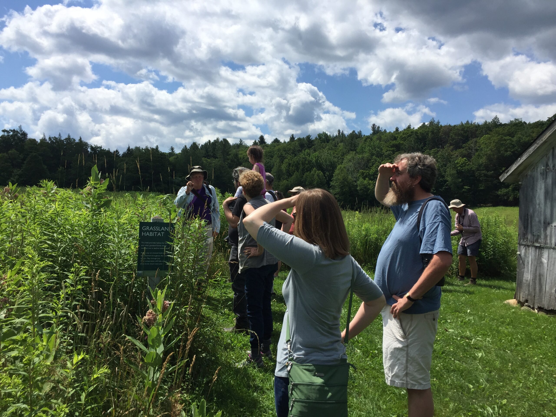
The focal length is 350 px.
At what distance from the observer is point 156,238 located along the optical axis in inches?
128

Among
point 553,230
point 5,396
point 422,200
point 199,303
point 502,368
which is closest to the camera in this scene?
point 5,396

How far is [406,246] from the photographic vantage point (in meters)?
2.63

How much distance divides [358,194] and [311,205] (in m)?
76.8

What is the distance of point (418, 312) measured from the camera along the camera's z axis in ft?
8.30

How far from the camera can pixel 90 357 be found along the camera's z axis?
2383mm

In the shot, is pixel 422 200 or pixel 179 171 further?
pixel 179 171

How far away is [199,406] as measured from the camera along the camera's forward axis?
2.95 meters

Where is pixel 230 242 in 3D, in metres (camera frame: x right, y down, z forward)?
(-0.68, 0.49, 5.08)

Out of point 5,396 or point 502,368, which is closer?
point 5,396

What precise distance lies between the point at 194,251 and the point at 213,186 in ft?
10.0

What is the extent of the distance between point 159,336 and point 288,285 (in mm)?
837

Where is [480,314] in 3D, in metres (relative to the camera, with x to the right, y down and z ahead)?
(3.92, 2.05, 6.84)

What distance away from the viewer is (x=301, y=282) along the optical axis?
6.58 feet

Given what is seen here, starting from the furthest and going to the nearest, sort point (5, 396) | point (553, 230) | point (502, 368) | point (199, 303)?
point (553, 230), point (502, 368), point (199, 303), point (5, 396)

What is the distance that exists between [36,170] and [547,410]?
12.9 m

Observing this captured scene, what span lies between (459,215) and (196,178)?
25.9 feet

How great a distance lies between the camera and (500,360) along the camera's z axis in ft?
15.6

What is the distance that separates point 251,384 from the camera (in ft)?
11.4

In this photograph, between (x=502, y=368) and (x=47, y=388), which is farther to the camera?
(x=502, y=368)

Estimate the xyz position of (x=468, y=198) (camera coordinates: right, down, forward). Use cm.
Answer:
(3259, -165, 6059)

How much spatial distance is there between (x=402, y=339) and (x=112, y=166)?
24.6 ft

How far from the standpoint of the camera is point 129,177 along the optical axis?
7.08m
